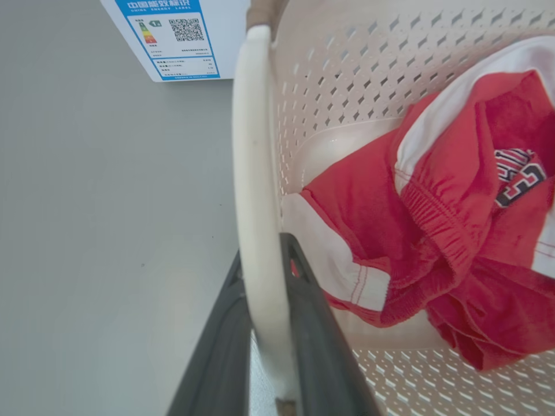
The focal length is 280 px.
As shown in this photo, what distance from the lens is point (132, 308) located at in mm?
227

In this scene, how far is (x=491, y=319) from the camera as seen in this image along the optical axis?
0.571 feet

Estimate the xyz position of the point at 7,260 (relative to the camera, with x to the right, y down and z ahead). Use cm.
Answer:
(-23.4, 4.6, 23.4)

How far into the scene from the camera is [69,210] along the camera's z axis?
241 millimetres

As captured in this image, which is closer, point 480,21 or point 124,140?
point 480,21

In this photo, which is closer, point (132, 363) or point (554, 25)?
point (554, 25)

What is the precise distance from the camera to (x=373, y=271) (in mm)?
155

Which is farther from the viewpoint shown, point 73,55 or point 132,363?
point 73,55

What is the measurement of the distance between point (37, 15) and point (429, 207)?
1.374 feet

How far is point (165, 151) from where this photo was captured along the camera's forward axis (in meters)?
0.250

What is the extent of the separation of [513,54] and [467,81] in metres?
0.034

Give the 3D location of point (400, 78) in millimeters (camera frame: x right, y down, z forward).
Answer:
(83, -88, 187)

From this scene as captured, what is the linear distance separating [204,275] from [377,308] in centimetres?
13.8

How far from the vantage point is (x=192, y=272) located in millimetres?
232

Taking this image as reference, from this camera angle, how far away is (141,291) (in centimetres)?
23.0

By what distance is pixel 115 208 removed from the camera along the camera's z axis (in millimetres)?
242

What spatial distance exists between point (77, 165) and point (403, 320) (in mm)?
291

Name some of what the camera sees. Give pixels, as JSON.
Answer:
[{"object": "energy label", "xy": [175, 38]}]
